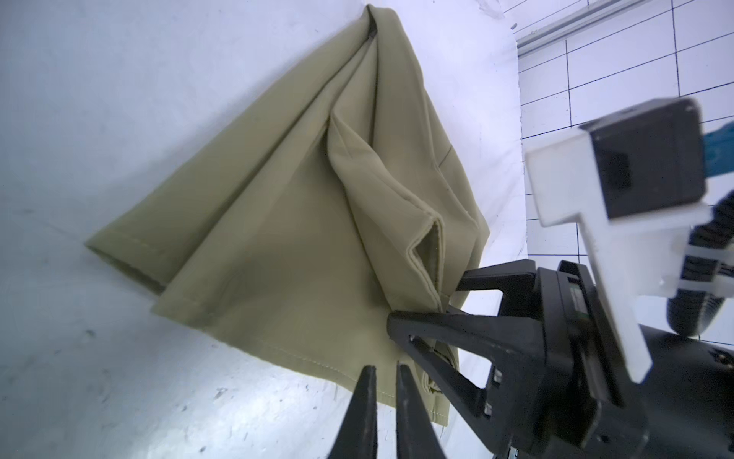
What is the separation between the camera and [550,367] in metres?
0.10

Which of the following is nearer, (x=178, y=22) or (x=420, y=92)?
(x=178, y=22)

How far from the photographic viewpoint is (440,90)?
26.9cm

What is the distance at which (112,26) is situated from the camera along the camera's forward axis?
88mm

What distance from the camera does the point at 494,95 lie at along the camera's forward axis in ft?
1.33

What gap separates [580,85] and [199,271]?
2.514 ft

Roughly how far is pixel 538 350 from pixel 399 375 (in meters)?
0.06

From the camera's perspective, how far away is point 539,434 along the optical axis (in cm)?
11.7

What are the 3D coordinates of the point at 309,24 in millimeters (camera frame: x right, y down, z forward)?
(-41, -110, 147)

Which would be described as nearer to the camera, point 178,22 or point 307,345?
point 178,22

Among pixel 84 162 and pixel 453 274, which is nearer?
pixel 84 162

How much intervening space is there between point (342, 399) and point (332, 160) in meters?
0.14

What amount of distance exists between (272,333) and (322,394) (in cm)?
5.3

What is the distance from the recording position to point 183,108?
10.2 cm

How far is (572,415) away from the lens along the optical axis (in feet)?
0.36

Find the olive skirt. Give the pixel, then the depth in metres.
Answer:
(278, 238), 0.125 metres

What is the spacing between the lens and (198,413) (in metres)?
0.10

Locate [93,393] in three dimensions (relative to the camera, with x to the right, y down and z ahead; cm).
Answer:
(-9.3, 4.9, 8.3)
